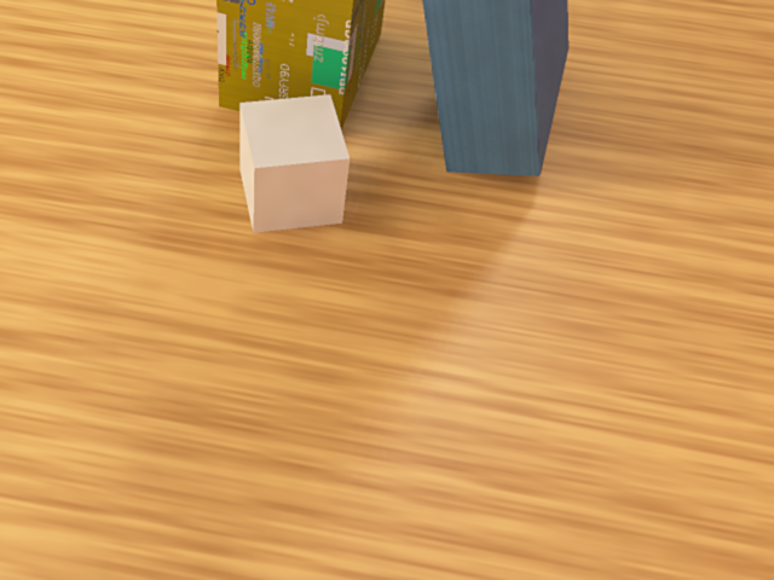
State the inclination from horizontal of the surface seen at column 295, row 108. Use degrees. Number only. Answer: 0
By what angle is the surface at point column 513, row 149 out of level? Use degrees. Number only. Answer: 90
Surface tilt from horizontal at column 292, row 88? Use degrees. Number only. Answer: 90
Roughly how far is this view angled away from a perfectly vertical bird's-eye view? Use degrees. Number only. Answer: 39
